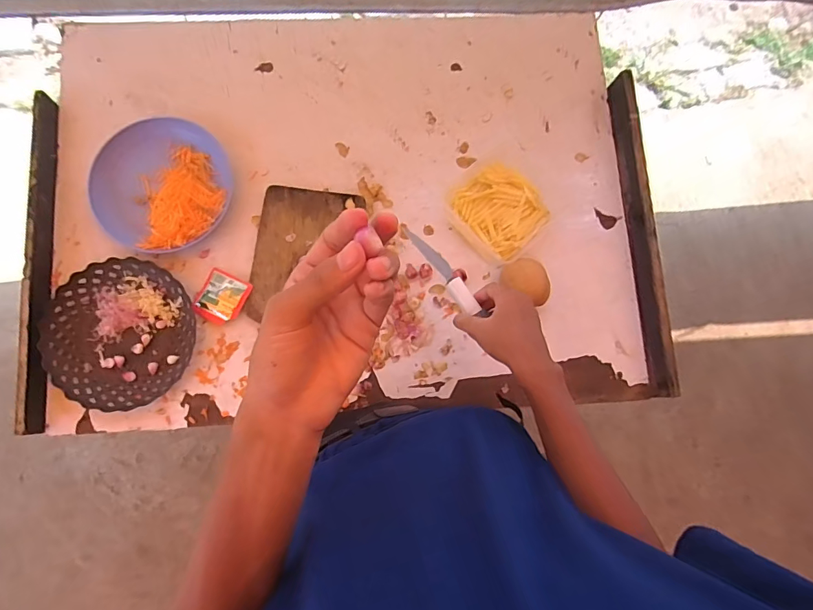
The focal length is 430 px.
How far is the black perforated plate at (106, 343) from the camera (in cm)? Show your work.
Endpoints: (39, 334), (196, 334)
Physical span ≈ 24.8 cm
Span in the image = 196 - 39 = 157 px
Distance from the camera = focal length · physical span / span in the image = 430 · 24.8 / 157 = 67.9 cm
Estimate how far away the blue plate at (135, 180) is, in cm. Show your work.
Endpoints: (87, 185), (234, 185)
Physical span ≈ 23.9 cm
Span in the image = 234 - 87 = 147 px
Distance from the camera = focal length · physical span / span in the image = 430 · 23.9 / 147 = 69.9 cm
